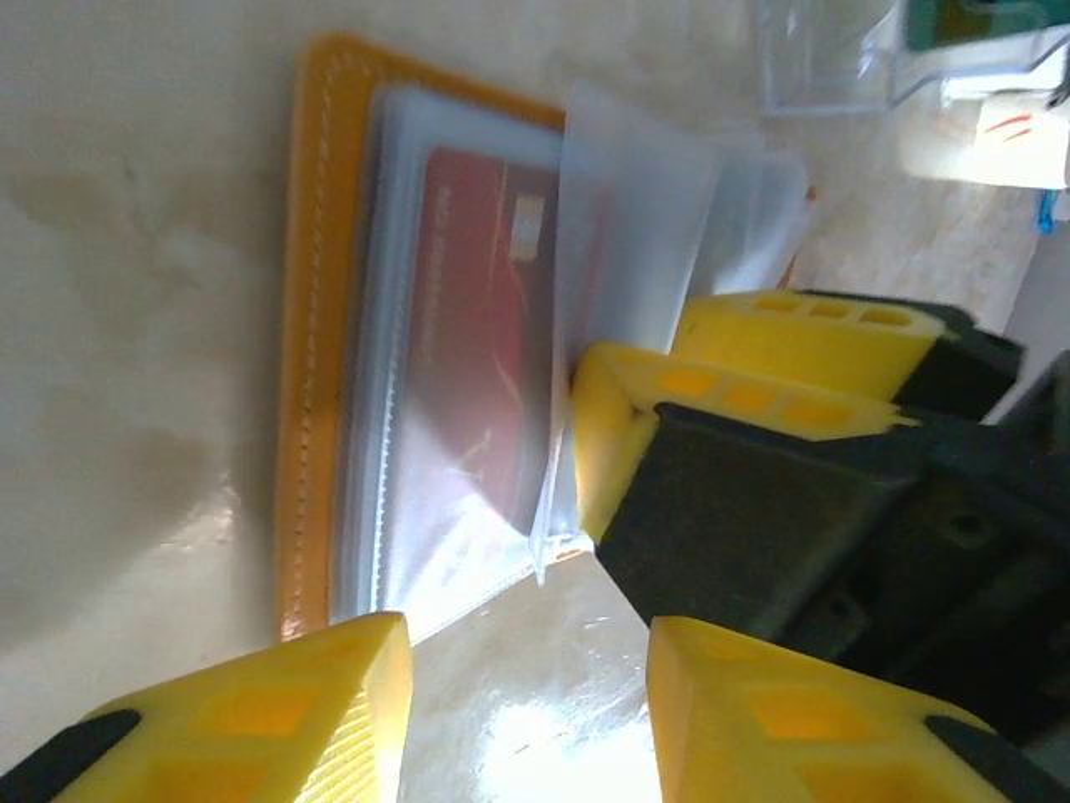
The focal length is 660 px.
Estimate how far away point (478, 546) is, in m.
0.14
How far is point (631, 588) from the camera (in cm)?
12.6
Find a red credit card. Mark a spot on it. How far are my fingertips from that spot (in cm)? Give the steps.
Where the fingertips would meet: at (529, 647), depth ≈ 9.4 cm
Red credit card: at (477, 363), depth ≈ 11.9 cm
Forward = object depth - fingertip depth = 11.9 - 9.4 = 2.5 cm
Right of the fingertips ≈ -0.9 cm
Down from the fingertips ≈ -4.2 cm
Distance = √(forward² + right² + down²) = √(2.5² + (-0.9)² + (-4.2)²) = 5.0 cm
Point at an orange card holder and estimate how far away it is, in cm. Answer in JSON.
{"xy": [343, 71], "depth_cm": 8.9}
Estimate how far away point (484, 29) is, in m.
0.11
